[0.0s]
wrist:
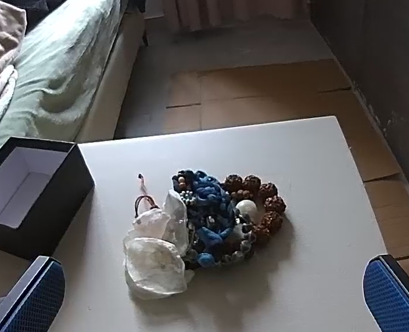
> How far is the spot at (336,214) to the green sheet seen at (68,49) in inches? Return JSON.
{"estimate_in": 27.2}
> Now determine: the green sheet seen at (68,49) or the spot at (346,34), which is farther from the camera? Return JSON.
{"estimate": "spot at (346,34)"}
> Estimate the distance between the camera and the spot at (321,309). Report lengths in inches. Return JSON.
{"estimate_in": 9.8}
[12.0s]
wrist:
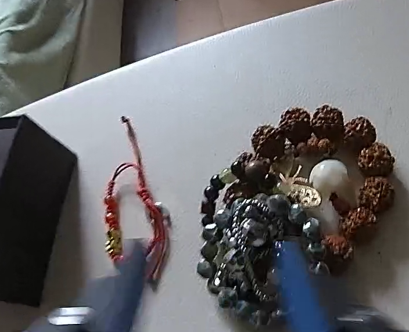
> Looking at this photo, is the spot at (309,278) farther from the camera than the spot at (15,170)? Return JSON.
{"estimate": false}
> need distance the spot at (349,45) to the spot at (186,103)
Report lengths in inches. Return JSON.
{"estimate_in": 4.6}
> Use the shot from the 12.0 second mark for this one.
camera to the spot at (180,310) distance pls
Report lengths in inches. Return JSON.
{"estimate_in": 7.1}
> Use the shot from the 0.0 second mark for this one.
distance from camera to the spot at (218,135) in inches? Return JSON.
{"estimate_in": 16.5}
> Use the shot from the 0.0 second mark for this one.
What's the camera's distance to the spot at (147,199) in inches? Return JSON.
{"estimate_in": 14.3}
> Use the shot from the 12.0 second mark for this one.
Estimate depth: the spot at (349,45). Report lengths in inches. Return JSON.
{"estimate_in": 8.2}
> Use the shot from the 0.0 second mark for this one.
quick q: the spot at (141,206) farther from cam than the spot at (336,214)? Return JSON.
{"estimate": true}
